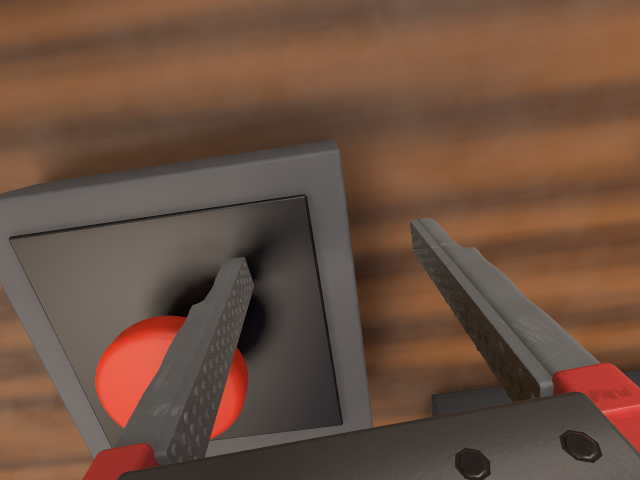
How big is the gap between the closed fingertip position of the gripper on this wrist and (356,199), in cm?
5.8

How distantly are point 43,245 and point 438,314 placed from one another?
235mm

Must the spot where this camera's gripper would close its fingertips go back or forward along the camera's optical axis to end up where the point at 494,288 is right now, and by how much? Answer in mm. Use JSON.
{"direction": "back", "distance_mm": 67}

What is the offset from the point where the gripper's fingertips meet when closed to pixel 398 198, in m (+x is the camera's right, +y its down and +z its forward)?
(0.044, -0.033, 0.045)

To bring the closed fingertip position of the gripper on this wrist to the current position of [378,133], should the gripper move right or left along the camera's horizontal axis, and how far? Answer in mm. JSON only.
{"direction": "right", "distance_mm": 29}

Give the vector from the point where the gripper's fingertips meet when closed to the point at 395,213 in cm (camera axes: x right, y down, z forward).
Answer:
(4.3, -2.4, 4.9)

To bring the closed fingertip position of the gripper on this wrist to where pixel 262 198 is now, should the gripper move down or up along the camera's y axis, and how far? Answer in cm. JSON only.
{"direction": "up", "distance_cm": 2.6}

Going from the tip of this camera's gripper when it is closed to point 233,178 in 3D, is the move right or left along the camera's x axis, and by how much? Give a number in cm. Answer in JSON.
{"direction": "left", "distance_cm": 4.4}

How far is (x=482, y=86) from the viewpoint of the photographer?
191 mm

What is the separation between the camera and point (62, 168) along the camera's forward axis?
0.20 m

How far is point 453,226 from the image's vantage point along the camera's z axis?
0.22m

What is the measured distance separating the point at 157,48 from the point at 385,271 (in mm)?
185

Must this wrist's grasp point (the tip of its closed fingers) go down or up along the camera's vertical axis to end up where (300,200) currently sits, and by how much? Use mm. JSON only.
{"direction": "up", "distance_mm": 25}

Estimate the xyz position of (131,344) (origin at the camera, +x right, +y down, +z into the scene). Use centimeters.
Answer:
(-7.8, 4.3, 14.2)

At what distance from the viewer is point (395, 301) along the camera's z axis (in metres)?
0.24

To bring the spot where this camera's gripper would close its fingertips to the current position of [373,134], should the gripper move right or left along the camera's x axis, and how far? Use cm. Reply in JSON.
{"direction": "right", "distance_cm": 2.6}

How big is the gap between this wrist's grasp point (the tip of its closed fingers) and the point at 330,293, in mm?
24

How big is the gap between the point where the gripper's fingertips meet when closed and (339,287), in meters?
0.02

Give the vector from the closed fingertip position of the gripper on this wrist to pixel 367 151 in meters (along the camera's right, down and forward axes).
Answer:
(0.023, -0.059, 0.035)

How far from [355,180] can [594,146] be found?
142 millimetres
